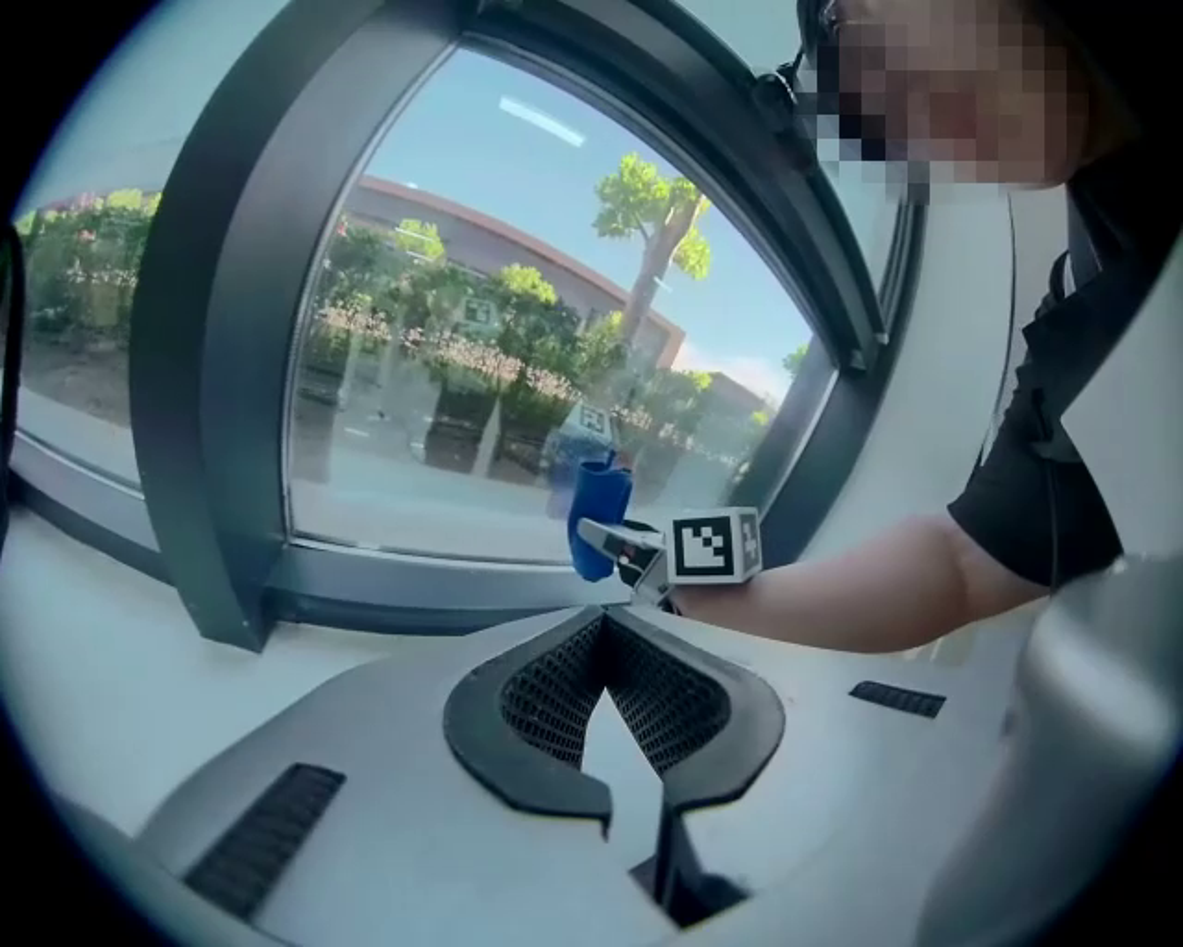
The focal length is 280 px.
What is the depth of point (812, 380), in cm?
55.2
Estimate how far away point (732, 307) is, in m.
0.388
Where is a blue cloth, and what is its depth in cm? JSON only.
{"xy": [601, 485], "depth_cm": 33.0}
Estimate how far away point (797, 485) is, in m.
0.604
